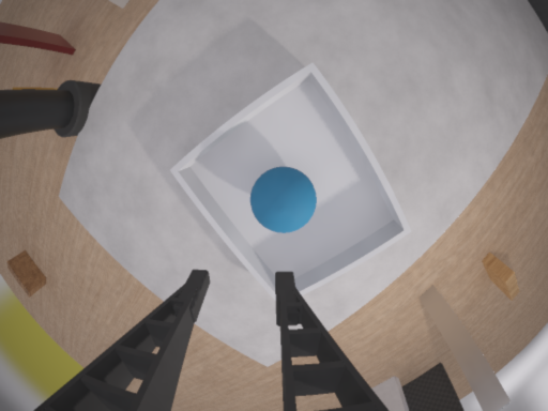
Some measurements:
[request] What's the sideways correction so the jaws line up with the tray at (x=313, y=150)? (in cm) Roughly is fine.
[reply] 6 right
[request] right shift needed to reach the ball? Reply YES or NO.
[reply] YES.
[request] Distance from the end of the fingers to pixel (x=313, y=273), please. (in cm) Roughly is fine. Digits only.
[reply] 20
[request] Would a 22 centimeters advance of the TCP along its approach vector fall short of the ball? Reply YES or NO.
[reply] NO.
